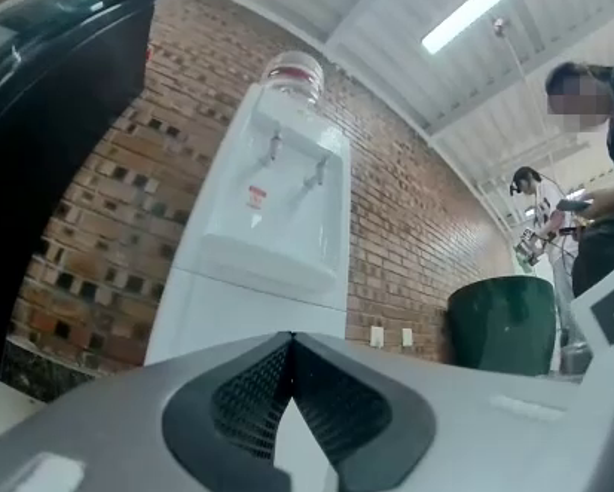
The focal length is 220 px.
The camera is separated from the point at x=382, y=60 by 177 centimetres.
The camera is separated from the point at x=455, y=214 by 205 centimetres.
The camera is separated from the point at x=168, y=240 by 58 centimetres.
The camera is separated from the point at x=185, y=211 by 63 centimetres.
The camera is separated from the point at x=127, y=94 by 50 centimetres.
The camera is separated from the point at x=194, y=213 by 28 centimetres.
